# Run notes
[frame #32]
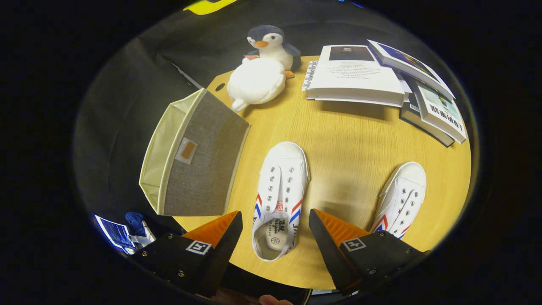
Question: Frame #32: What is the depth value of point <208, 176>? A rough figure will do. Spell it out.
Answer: Two hundred forty-six millimetres

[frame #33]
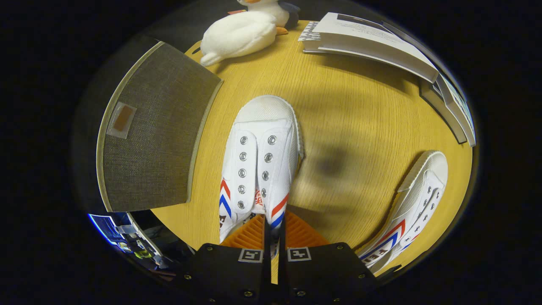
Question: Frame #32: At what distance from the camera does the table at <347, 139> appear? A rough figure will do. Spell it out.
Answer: Two hundred forty-seven millimetres

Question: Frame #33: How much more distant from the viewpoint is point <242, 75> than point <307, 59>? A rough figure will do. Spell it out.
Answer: Twenty-eight millimetres

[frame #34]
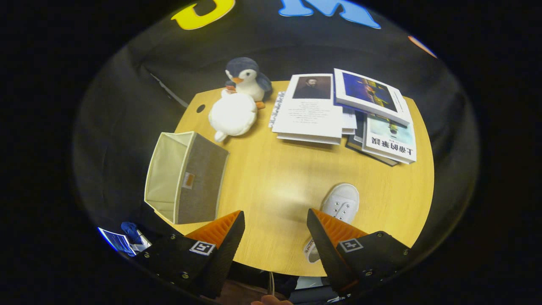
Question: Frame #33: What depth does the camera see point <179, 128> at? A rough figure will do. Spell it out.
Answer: One hundred sixty-six millimetres

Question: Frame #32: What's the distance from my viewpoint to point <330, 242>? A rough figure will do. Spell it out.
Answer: Seventy-seven millimetres

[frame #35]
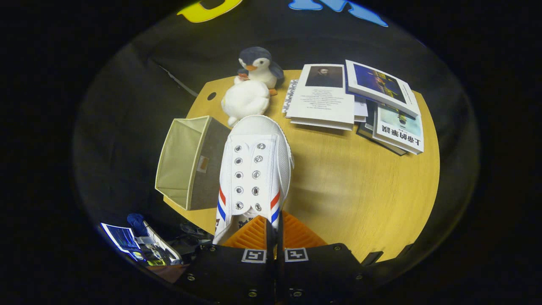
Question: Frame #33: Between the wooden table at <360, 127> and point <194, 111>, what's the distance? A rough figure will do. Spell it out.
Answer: Two hundred forty-four millimetres

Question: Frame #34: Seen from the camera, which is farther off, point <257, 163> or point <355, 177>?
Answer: Point <257, 163>

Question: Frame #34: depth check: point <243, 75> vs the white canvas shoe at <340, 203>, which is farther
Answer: Point <243, 75>

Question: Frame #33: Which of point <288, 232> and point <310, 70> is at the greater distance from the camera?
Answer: Point <310, 70>

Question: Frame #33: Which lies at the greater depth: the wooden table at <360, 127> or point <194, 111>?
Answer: Point <194, 111>

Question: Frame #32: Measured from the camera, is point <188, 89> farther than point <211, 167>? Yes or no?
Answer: Yes

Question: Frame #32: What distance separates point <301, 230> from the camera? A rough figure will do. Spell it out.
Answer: Two hundred twenty-one millimetres

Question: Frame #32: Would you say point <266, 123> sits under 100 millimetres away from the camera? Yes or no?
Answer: No

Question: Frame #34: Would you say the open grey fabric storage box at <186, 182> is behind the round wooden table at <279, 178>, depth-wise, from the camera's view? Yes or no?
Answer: No

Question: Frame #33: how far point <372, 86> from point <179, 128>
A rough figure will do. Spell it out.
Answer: Three hundred five millimetres

